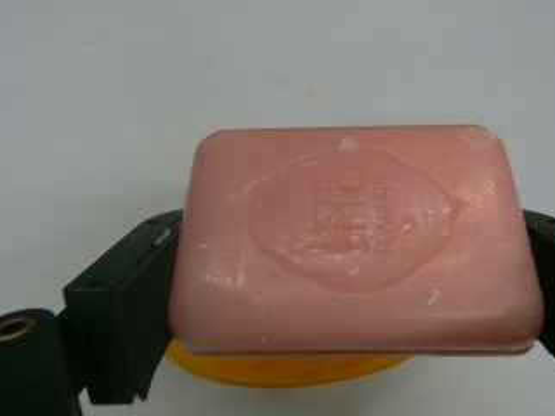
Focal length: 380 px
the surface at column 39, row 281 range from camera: 17.6 cm
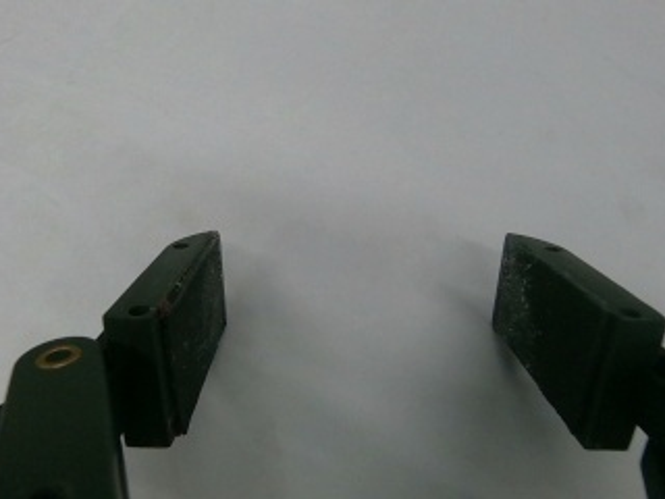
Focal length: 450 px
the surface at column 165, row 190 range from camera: 12.3 cm
